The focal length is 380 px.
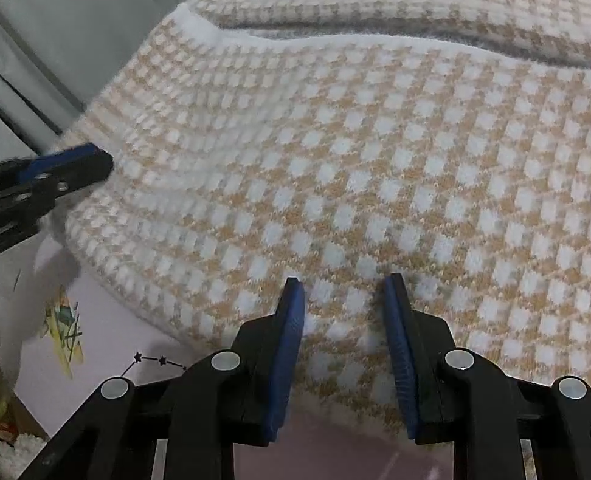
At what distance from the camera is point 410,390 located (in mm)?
74

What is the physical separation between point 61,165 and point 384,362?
0.208 metres

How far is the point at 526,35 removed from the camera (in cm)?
11.4

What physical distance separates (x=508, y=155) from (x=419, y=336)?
70 mm

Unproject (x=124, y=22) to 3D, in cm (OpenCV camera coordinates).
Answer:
(-64.4, -74.0, 106.9)

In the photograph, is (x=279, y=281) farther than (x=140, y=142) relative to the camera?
No

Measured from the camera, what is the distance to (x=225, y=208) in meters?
0.147

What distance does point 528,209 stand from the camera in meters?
0.104

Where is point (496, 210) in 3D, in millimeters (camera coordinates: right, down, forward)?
(64, -8, 106)

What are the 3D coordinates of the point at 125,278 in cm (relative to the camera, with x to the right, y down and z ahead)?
(-8.3, 2.0, 16.8)

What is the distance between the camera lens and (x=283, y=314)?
103 millimetres

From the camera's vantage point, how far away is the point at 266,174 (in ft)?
0.464

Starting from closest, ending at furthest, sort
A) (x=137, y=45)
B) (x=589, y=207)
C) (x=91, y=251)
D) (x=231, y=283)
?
(x=589, y=207) < (x=231, y=283) < (x=91, y=251) < (x=137, y=45)

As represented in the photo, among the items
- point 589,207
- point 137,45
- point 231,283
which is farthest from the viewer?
point 137,45

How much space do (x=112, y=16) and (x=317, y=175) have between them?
1.317 m

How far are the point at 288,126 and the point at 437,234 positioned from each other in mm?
73

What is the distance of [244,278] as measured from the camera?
13.5cm

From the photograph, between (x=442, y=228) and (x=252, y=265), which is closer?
(x=442, y=228)

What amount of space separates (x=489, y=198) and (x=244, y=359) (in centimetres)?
8.8

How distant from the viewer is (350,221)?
4.81 inches

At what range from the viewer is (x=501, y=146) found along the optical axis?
110mm

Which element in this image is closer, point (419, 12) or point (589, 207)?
point (589, 207)

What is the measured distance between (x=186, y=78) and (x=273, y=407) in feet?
0.647
